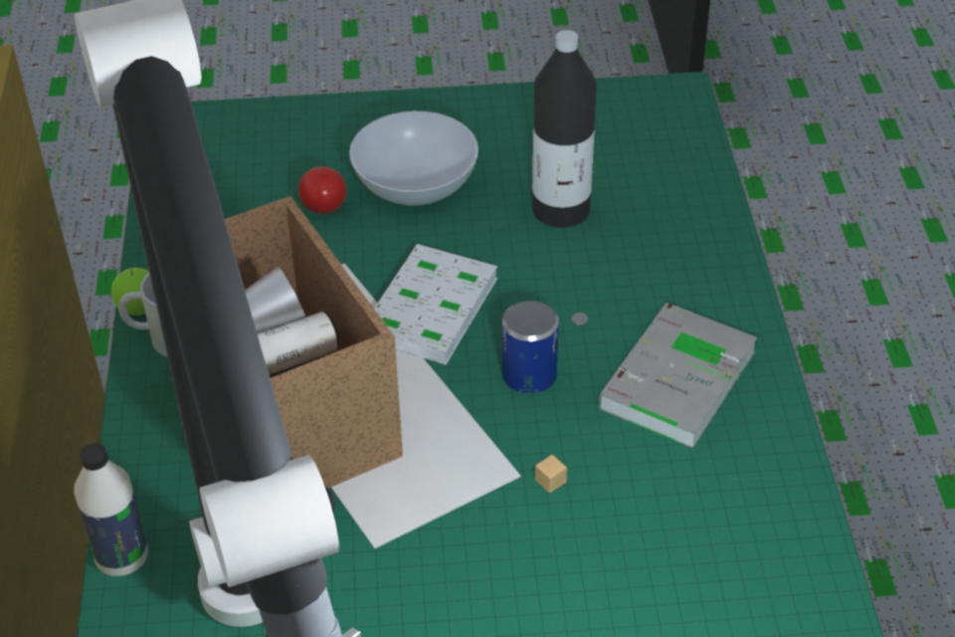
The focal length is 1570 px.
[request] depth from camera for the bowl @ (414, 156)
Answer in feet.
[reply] approximately 8.1 ft
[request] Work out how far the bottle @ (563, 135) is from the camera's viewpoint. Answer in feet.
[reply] approximately 7.3 ft
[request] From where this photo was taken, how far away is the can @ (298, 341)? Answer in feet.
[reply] approximately 6.4 ft
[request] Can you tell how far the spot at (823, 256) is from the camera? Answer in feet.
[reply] approximately 11.9 ft
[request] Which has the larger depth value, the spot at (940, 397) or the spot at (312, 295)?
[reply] the spot at (940, 397)
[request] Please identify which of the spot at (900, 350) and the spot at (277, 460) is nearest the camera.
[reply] the spot at (277, 460)
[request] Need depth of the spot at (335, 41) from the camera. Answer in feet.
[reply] approximately 14.0 ft
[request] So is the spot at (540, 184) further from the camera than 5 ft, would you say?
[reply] yep
